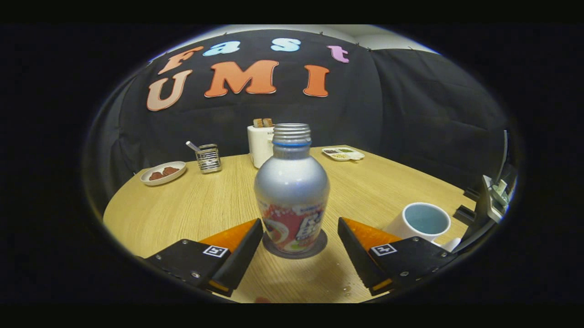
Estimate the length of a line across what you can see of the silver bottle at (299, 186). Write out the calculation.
True size ≈ 5.9 cm
Edge pixels: (256, 197), (328, 180)
Size in the image = √((328 - 256)² + (197 - 180)²) = 74 px
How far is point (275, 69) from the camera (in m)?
0.50
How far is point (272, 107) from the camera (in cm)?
59.1
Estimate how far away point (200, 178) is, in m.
0.34
